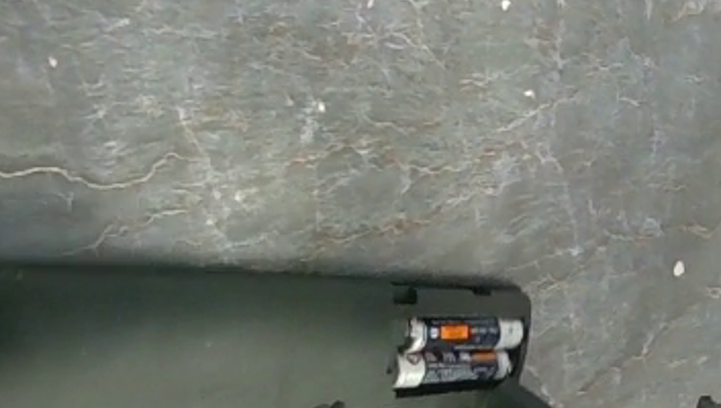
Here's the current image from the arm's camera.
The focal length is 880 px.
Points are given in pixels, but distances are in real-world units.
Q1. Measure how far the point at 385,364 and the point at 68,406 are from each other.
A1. 7.4 centimetres

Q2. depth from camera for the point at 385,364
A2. 21.7 centimetres

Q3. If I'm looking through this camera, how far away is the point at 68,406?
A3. 17.5 centimetres

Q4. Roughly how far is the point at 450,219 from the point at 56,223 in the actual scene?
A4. 10.1 centimetres

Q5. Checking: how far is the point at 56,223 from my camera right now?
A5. 18.0 centimetres

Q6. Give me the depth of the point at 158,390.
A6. 18.4 centimetres

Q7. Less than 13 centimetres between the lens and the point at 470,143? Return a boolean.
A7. false

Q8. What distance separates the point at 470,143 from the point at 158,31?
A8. 8.9 centimetres

